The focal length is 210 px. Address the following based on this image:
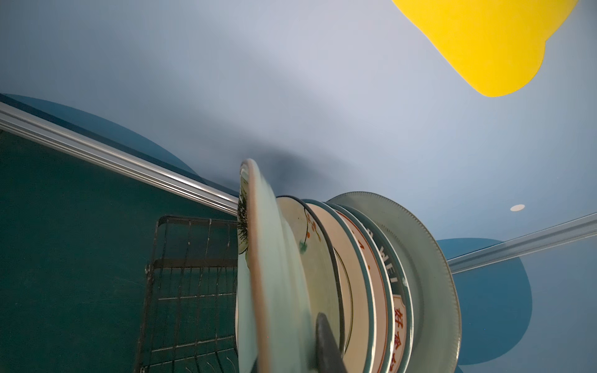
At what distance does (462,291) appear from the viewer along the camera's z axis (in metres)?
0.686

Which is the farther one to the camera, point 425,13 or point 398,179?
point 398,179

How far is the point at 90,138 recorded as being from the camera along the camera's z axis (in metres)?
0.403

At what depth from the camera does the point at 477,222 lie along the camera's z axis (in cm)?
52.8

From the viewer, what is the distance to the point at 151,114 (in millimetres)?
361

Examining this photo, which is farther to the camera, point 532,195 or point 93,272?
point 532,195

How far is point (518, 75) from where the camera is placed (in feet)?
0.878

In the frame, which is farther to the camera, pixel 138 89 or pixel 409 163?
pixel 409 163

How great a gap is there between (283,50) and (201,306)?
1.458 ft

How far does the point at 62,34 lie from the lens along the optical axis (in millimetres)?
277

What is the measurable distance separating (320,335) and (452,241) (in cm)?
70.3

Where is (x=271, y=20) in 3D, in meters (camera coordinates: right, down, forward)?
(-0.026, -0.201, 0.243)

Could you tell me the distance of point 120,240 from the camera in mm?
407

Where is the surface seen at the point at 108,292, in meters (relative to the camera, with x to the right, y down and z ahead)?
(-0.326, 0.142, 0.367)

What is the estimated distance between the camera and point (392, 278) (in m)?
0.193

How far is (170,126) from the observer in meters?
0.378

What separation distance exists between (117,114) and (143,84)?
0.098m

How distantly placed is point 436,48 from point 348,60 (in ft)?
0.338

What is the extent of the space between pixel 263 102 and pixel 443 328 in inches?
13.21

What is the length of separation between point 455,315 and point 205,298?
423 mm

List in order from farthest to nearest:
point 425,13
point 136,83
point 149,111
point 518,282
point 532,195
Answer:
point 518,282 > point 532,195 > point 149,111 > point 136,83 > point 425,13

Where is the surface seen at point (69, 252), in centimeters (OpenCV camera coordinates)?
(-39.1, 7.6, 36.4)

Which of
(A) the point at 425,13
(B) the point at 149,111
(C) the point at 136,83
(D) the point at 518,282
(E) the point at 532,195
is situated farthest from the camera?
(D) the point at 518,282
